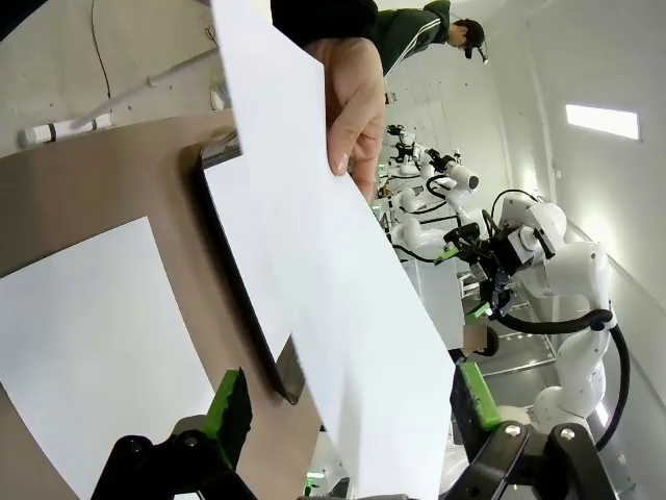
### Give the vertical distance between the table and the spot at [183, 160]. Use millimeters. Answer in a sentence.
It's 0 mm up.

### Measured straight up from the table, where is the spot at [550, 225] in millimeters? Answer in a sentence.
It's 448 mm up.

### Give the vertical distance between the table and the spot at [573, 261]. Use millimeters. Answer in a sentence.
It's 501 mm up.

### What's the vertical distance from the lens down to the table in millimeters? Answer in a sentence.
It's 253 mm up.

